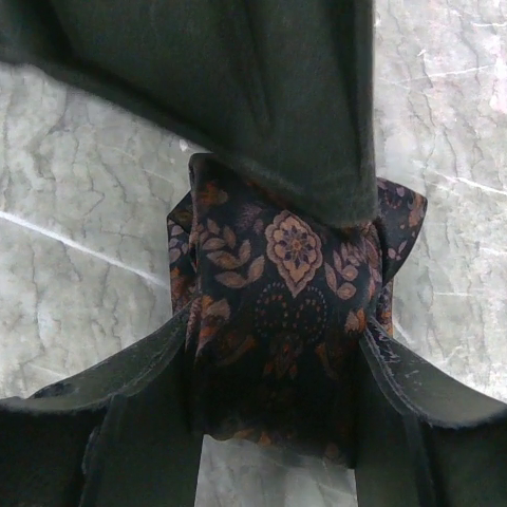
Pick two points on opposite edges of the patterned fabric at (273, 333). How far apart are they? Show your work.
Physical size: about 5.8 cm
Endpoints: (253, 440), (296, 213)
Size in pixels = sqrt((296 - 253)^2 + (440 - 213)^2) = 231 px
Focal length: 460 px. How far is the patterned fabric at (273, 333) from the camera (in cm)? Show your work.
Depth = focal length * physical size / size in pixels = 460 * 5.8 / 231 = 11.5 cm
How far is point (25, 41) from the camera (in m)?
0.075
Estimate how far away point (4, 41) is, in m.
0.074
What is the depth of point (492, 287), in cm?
16.2
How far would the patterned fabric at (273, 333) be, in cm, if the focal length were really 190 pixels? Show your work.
Depth = focal length * physical size / size in pixels = 190 * 5.8 / 231 = 4.8 cm
